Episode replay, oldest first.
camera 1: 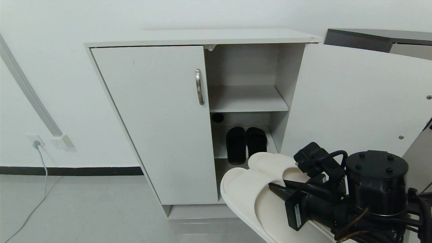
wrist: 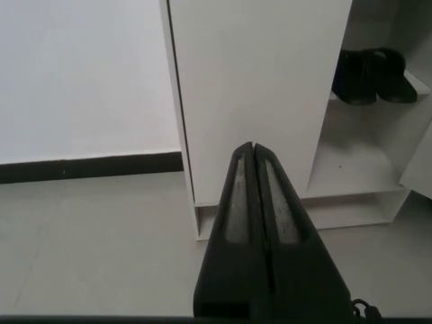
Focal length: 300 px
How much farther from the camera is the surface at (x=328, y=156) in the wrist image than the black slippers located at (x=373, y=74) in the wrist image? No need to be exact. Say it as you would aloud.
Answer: One hundred sixty-two millimetres.
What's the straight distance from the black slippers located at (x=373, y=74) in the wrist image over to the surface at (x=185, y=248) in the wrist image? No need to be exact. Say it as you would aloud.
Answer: Six hundred thirty-nine millimetres.
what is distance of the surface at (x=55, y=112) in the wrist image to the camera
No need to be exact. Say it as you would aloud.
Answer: Eight hundred fifty-eight millimetres.
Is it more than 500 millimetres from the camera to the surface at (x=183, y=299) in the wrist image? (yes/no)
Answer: Yes.
